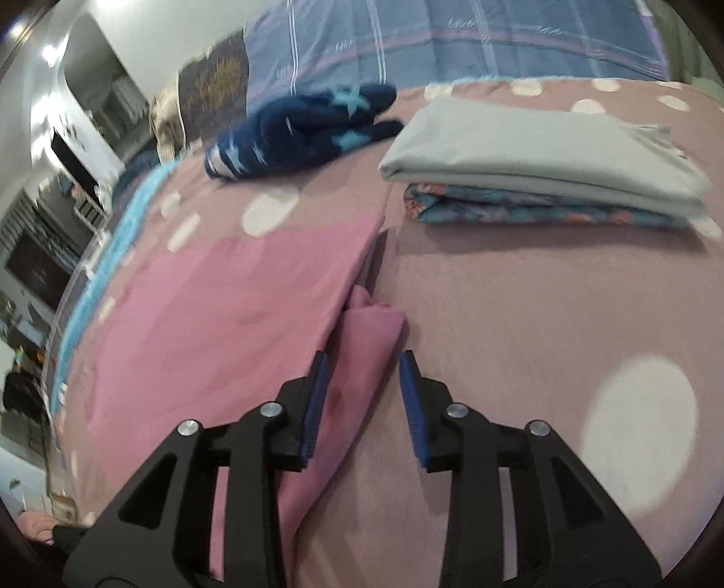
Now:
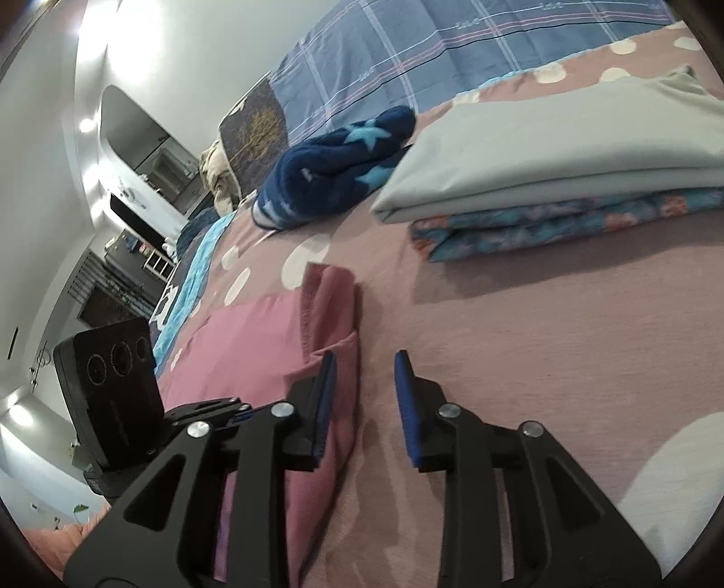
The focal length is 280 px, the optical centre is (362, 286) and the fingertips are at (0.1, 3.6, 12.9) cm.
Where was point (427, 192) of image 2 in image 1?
[436, 162]
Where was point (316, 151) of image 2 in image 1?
[303, 107]
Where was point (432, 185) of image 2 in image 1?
[441, 157]
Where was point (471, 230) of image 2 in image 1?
[458, 201]
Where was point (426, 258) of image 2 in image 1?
[412, 217]
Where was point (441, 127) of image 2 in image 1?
[438, 110]
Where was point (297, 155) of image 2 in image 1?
[285, 107]
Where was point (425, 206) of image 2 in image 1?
[428, 173]
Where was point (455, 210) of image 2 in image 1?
[454, 182]
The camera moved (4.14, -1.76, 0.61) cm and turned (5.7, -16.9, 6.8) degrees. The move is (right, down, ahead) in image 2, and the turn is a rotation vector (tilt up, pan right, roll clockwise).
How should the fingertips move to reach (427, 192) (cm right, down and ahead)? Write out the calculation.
Match in image 1: (436, 162)
Lens distortion: small
Without the rotation = (436, 162) rotated by (-5.7, 16.9, -6.8) degrees = (513, 168)
Shift in x = 513 - 427 = 86 px
Pixels from centre = 513 - 362 = 151 px
Depth = (focal length × move right - pixels from centre × move ahead) / shift = (280 × 4.14 - 151 × 0.61) / 86 = (1159.2 - 92.11) / 86 = 1067.09 / 86 = 12.4 cm
Right of the camera ≈ 3.1 cm
Down from the camera ≈ -4.4 cm
Offset = (right, down, depth) - fingertips = (3.1, -4.4, 12.4) - (0.1, 3.6, 12.9) = (3.0, -8.0, -0.5) cm
Between the fingers? no
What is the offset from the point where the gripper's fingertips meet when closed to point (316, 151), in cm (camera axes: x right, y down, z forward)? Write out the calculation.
Match in image 1: (303, 107)
Lens distortion: too large to triangulate
Depth ≈ 27.1 cm
Right of the camera ≈ -4.9 cm
Down from the camera ≈ -14.4 cm
Offset = (right, down, depth) - fingertips = (-4.9, -14.4, 27.1) - (0.1, 3.6, 12.9) = (-5.0, -18.0, 14.2) cm
Between the fingers? no
